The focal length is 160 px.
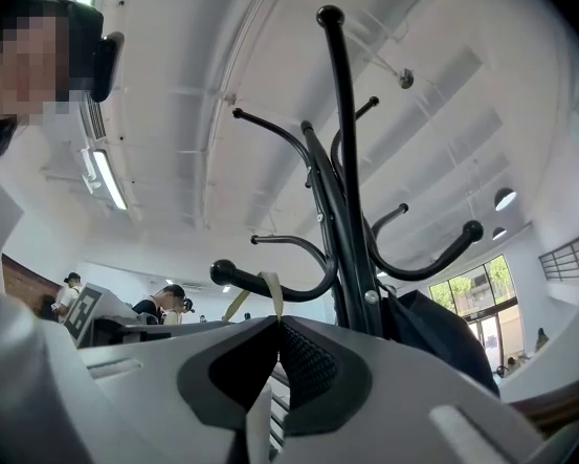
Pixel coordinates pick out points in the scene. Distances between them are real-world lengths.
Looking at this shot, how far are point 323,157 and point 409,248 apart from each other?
6.106 metres

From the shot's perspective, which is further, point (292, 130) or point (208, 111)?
point (292, 130)

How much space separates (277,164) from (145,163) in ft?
7.458

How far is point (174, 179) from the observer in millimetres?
2339

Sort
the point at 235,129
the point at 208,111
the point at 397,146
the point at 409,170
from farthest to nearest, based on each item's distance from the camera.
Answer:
1. the point at 409,170
2. the point at 397,146
3. the point at 235,129
4. the point at 208,111

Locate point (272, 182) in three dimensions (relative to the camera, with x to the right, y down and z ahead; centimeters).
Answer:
(-31.1, -92.9, 291.4)

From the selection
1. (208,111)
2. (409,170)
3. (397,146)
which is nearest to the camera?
(208,111)

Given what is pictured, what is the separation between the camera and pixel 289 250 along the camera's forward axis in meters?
4.280

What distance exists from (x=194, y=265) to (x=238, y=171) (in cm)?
228.1

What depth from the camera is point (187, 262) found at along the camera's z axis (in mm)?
3144

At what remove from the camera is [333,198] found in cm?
19.7

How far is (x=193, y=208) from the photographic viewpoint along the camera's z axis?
299.0cm

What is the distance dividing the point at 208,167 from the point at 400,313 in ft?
8.667

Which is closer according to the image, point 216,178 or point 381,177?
point 216,178

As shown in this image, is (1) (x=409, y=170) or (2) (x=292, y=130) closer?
(2) (x=292, y=130)

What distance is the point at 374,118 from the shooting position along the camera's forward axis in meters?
2.026

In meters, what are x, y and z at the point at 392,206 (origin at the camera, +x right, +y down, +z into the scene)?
(2.676, -0.672, 3.746)

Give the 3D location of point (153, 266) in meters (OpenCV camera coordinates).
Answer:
(-2.971, 0.732, 2.759)

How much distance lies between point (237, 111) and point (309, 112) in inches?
86.17

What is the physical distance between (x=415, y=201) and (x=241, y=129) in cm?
424.0

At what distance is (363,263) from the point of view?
5.38 inches

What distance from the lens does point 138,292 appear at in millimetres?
3460

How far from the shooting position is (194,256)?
3268 mm
